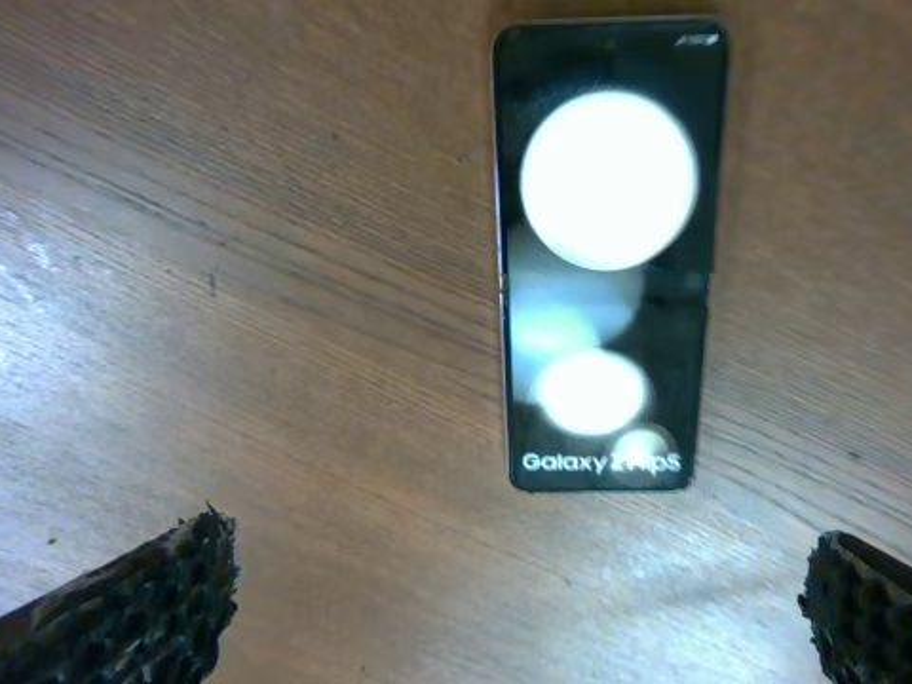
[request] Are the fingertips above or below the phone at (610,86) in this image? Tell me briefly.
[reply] In the image, the fingertips are below the phone at (610,86).
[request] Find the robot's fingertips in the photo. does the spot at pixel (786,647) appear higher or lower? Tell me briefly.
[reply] In the photo, the spot at pixel (786,647) appears lower than the robot's fingertips.
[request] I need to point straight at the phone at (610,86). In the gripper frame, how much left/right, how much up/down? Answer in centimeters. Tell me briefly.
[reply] It's 2.4 cm right and 6.0 cm up.
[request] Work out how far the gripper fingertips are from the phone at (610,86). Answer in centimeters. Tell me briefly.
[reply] It measures 14.5 cm.
